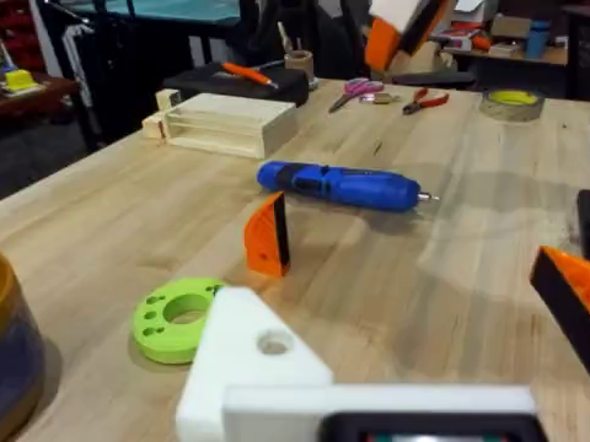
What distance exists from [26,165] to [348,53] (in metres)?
2.22

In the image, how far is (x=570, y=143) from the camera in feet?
2.16

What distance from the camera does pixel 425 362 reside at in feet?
1.13

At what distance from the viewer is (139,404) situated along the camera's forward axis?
33.5 centimetres

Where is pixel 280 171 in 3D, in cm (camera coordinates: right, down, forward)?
(-1.7, -6.3, 56.8)

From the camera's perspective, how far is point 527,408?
96 millimetres

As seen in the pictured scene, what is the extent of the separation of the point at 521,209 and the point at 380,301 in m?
0.24

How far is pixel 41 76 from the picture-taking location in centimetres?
158.4

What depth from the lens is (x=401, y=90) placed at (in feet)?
3.00

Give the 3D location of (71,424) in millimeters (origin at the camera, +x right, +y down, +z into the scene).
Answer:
(-156, 143, 327)

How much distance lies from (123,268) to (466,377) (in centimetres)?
34.6

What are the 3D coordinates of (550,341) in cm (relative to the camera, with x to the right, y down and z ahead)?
(20.8, 9.9, 34.9)

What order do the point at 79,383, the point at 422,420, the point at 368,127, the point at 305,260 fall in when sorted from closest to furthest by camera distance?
the point at 422,420, the point at 79,383, the point at 305,260, the point at 368,127

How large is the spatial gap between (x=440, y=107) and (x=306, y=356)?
2.583 ft

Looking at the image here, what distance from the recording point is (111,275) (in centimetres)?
46.7

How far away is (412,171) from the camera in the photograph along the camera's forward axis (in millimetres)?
615

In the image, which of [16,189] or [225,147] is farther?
[16,189]

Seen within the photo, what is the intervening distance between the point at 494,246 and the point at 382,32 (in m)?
0.25

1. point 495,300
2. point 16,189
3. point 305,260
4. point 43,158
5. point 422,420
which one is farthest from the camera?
point 43,158

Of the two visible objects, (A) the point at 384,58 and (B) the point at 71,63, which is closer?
(A) the point at 384,58

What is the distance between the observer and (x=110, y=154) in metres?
0.73

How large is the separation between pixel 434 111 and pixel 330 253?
47.0 cm
